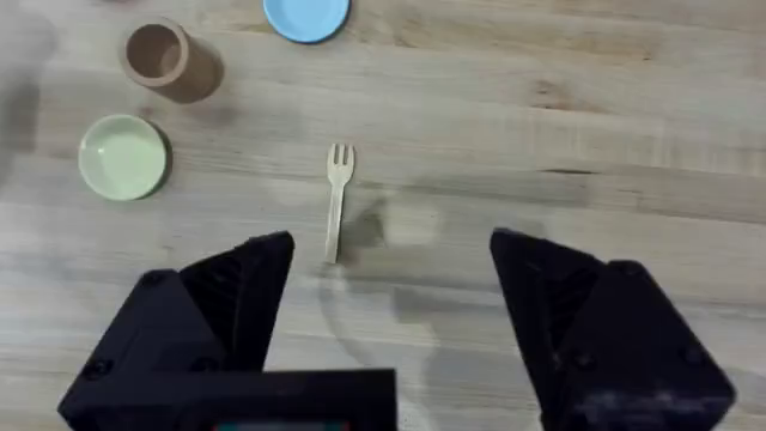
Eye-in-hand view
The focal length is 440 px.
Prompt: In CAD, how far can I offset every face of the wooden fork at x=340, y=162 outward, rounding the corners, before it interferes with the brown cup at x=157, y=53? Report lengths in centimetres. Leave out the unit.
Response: 12

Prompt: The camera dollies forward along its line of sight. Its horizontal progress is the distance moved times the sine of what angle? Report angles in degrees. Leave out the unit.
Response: 1

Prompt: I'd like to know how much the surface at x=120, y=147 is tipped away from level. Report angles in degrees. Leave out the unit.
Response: 2

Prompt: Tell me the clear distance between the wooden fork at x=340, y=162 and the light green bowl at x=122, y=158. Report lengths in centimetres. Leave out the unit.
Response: 15

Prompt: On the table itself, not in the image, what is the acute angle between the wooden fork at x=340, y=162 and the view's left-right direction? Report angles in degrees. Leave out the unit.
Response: 89

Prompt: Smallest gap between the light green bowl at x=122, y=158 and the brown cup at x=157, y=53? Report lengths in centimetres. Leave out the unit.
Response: 3

